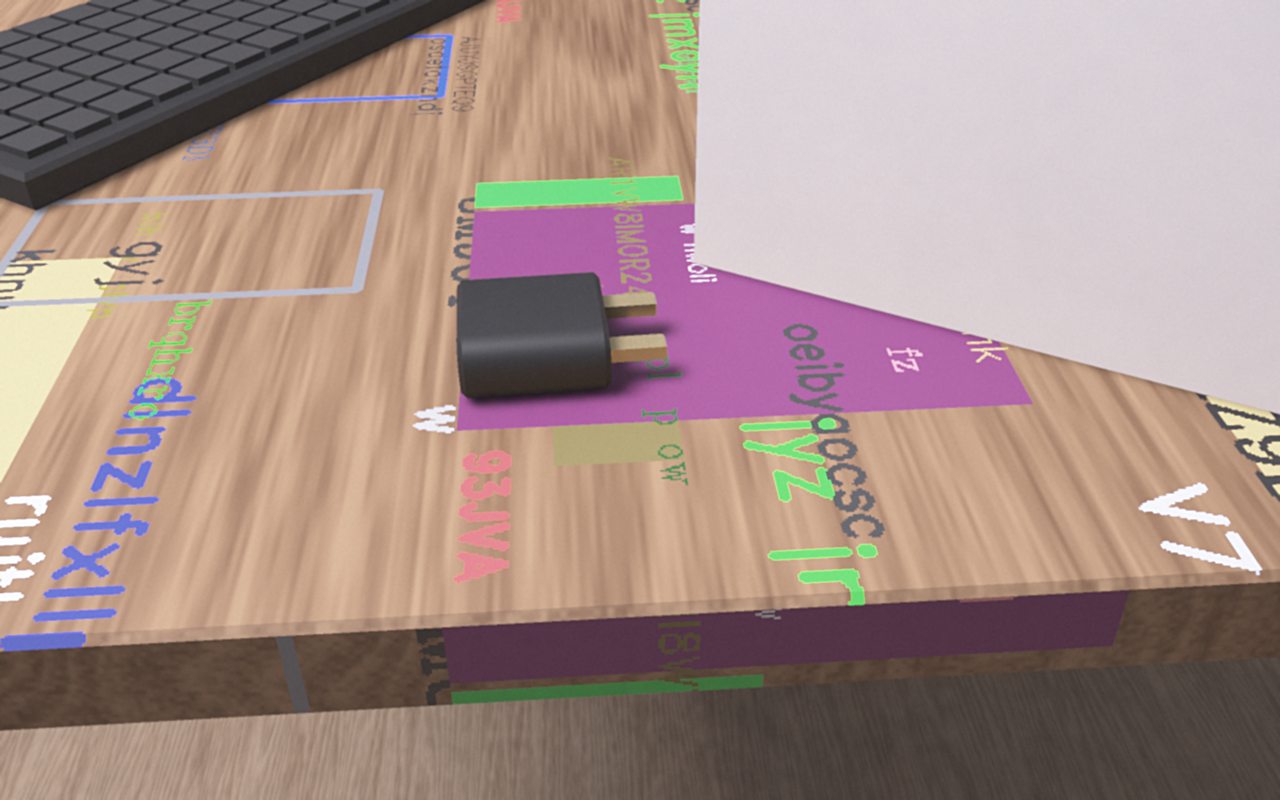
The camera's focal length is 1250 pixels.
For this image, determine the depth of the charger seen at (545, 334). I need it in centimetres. ~32.8 cm.
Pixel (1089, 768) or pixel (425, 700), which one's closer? Pixel (425, 700).
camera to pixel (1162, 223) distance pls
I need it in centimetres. ~31.5 cm.
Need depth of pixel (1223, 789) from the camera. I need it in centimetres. ~110.2 cm.
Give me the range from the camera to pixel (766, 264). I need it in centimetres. ~38.0 cm.
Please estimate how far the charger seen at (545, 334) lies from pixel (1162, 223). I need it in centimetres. ~16.0 cm.
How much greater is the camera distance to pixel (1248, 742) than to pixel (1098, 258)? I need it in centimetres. ~81.4 cm.
